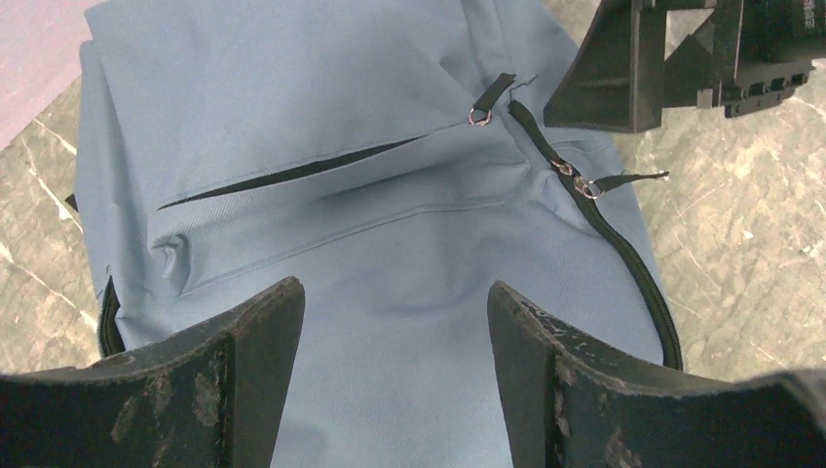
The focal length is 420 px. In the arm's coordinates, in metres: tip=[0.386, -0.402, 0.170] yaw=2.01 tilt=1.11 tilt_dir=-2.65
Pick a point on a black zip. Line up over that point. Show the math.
Black zip: pixel (566, 171)
Where the gripper would land: (416, 300)
Error right in the image ≈ 0.082 m
Error up in the image ≈ 0.071 m
Image right, in the arm's axes = (cos(yaw), sin(yaw)) = (cos(2.01), sin(2.01)) = (-0.425, 0.905)
Image up, in the arm's axes = (-sin(yaw), cos(yaw)) = (-0.905, -0.425)
Move = error right × image right + error up × image up = 0.082 × (-0.425, 0.905) + 0.071 × (-0.905, -0.425) = (-0.099, 0.044) m
New position = tip + move = (0.386, -0.402) + (-0.099, 0.044) = (0.287, -0.358) m
Length of the move = √((-0.099)² + 0.044²) = 0.108 m
Lined up before moving (within 0.02 m)? 0.108 ≥ 0.02, so no
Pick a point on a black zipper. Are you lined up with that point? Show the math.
Black zipper: pixel (110, 340)
Where the gripper would land: (416, 300)
Error right in the image ≈ -0.174 m
Error up in the image ≈ -0.023 m
Image right, in the arm's axes = (cos(yaw), sin(yaw)) = (cos(2.01), sin(2.01)) = (-0.425, 0.905)
Image up, in the arm's axes = (-sin(yaw), cos(yaw)) = (-0.905, -0.425)
Move = error right × image right + error up × image up = -0.174 × (-0.425, 0.905) + (-0.023) × (-0.905, -0.425) = (0.095, -0.148) m
New position = tip + move = (0.386, -0.402) + (0.095, -0.148) = (0.481, -0.550) m
Length of the move = √(0.095² + (-0.148)²) = 0.176 m
Lined up (within 0.02 m)? 0.176 ≥ 0.02, so no
